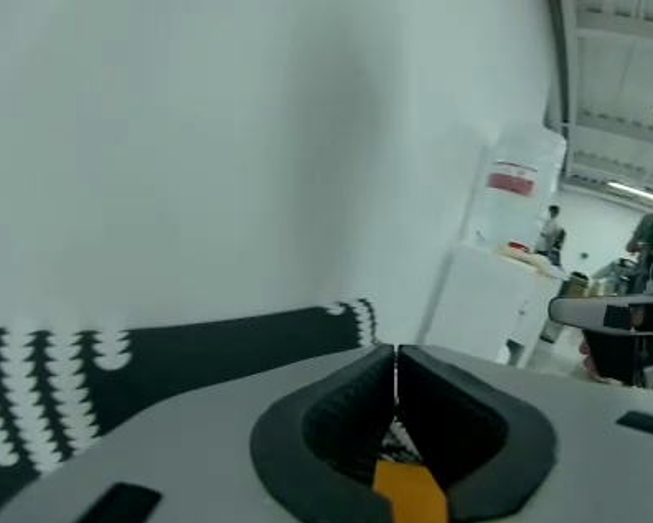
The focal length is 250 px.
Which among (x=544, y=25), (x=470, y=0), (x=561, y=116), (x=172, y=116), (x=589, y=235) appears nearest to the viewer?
(x=172, y=116)

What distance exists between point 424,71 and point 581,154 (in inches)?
186.25

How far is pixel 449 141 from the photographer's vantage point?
610 millimetres

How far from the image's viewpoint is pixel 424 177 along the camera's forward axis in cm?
60.5

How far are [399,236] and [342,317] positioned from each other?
10.35 inches

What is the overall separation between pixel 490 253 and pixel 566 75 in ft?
8.37

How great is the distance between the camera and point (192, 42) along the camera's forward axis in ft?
0.76

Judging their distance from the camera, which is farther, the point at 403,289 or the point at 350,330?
the point at 403,289

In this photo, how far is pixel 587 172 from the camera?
264.2cm

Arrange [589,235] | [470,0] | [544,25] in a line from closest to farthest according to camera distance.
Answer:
[470,0] < [544,25] < [589,235]

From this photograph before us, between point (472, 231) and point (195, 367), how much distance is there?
895 millimetres

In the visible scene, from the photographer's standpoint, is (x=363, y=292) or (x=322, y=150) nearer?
(x=322, y=150)

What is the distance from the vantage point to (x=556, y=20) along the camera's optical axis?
801 millimetres

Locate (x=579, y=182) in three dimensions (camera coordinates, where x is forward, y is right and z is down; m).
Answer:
(2.963, 4.709, -1.364)

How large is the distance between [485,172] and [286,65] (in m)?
0.81

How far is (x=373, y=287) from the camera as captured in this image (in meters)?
0.65

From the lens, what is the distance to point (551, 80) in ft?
4.24

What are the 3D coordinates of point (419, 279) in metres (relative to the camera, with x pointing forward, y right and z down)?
(0.786, 0.303, 0.066)

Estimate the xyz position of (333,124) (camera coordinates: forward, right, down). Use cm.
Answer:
(39.7, 0.4, -23.7)

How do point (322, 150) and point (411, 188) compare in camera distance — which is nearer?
point (322, 150)

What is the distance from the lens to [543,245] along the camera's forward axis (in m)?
3.03

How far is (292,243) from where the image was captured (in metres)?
0.45

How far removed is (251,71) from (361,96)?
0.689 feet
